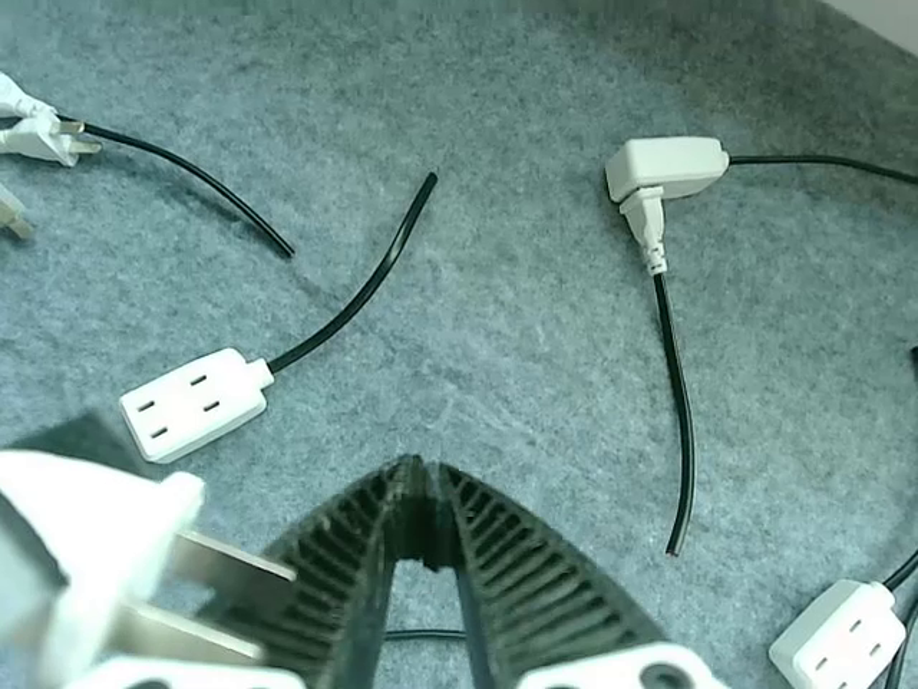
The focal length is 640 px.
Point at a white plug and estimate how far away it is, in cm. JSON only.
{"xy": [205, 398], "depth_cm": 25.9}
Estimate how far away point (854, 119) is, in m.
0.348
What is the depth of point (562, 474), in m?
0.286
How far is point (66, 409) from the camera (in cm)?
27.2
